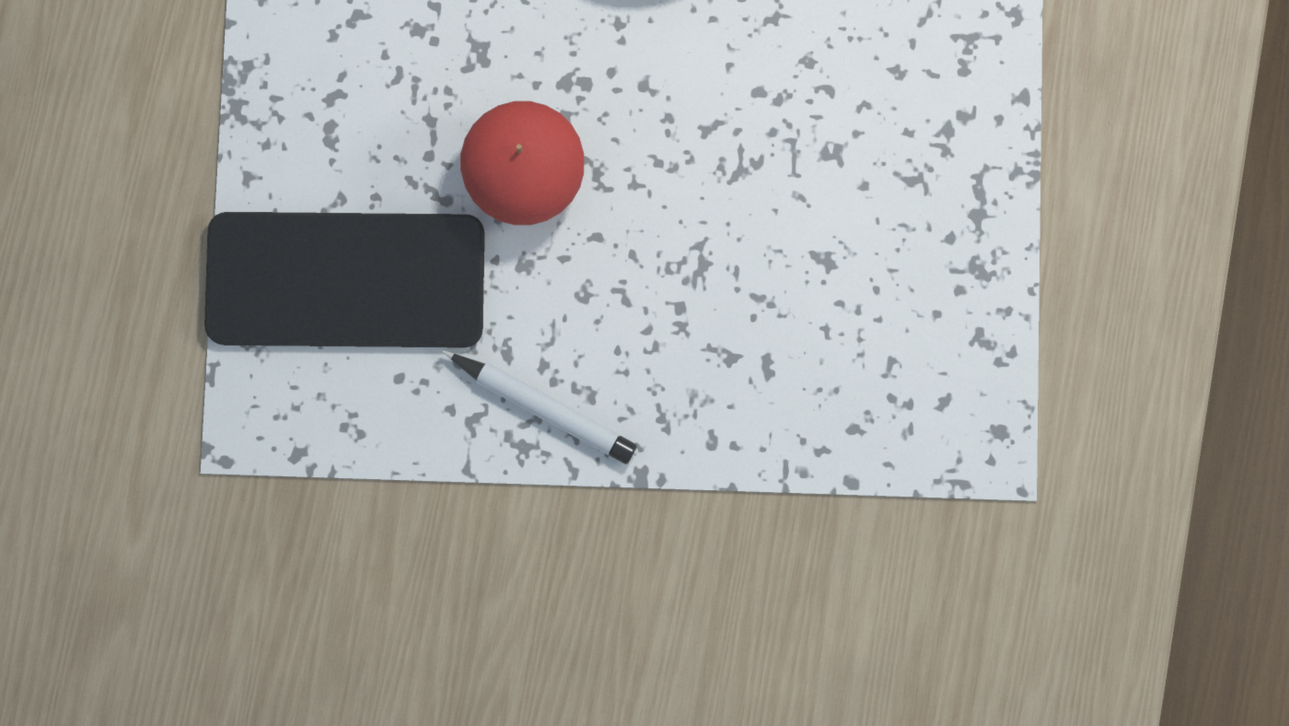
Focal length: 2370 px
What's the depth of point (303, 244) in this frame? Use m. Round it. Estimated at 1.3 meters.
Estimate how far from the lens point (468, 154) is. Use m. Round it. It's about 1.2 meters away.
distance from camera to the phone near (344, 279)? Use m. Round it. I'd say 1.3 meters.
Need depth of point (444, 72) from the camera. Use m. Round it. Roughly 1.3 meters.
